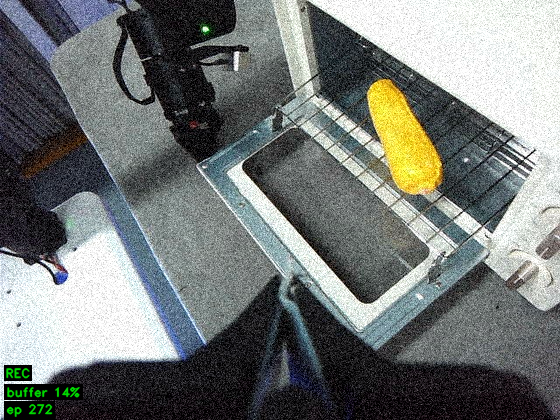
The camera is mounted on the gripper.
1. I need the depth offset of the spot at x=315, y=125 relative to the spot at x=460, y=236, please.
11.9 cm
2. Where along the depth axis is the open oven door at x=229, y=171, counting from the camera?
47.2 cm
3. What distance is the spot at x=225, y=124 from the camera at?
55.8 cm
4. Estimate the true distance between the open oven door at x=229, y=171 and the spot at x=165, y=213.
10.5 cm
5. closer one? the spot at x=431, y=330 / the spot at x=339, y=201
the spot at x=431, y=330
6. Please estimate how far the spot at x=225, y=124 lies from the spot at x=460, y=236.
34.2 cm
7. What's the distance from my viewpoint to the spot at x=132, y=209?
51.6 cm
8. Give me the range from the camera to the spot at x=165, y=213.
50.4 cm
